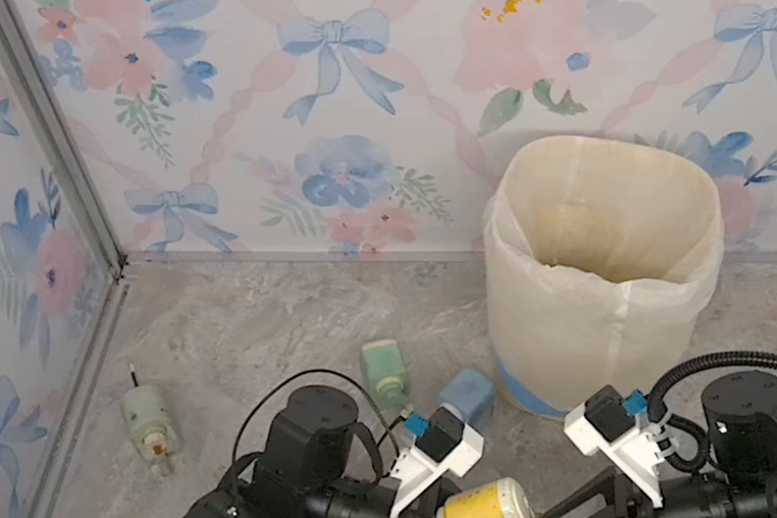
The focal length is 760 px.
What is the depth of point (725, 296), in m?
1.190
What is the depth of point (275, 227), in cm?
122.2
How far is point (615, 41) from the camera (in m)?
0.984
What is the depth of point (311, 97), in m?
1.048
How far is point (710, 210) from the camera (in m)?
0.876
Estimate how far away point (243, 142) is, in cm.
109.6
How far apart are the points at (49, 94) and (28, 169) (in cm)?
11.2
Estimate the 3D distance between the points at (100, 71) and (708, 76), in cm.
81.1
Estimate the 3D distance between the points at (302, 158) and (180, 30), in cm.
23.8
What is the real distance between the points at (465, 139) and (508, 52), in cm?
14.5
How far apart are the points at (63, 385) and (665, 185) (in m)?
0.899
